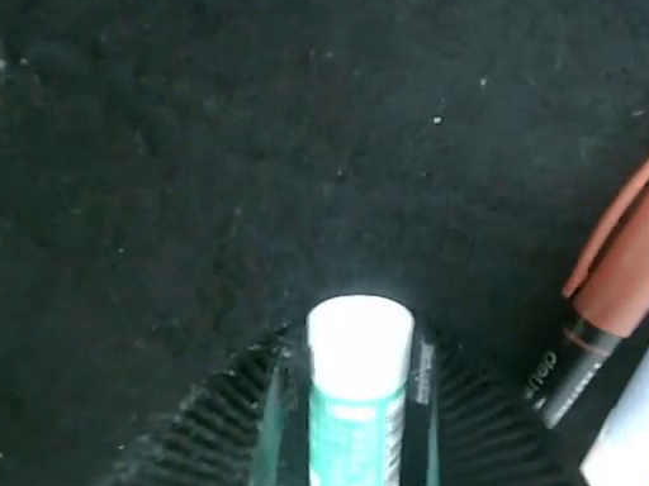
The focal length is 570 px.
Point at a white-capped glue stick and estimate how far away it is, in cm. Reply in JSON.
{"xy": [359, 333], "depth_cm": 11.6}
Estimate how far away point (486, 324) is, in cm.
11.8
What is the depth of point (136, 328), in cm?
12.3
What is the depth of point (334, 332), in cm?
11.6
